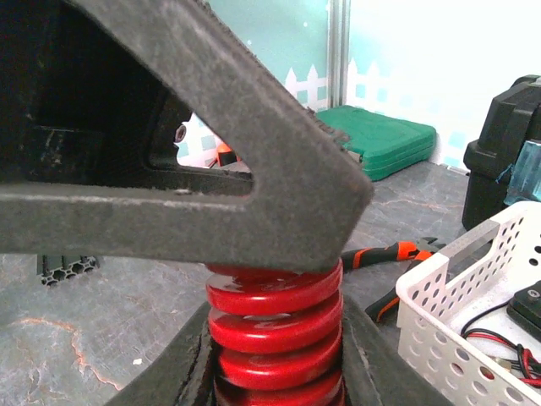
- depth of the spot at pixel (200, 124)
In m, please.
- Depth: 0.640 meters.
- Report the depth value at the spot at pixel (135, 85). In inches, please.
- The spot at pixel (135, 85) sits about 3.7 inches away.
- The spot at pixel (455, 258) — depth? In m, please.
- Estimated at 0.261 meters.
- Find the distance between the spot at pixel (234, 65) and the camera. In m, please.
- Close to 0.048 meters.
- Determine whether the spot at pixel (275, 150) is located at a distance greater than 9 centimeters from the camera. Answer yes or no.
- No
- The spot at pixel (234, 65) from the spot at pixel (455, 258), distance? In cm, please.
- About 27.1 centimeters, straight-line.
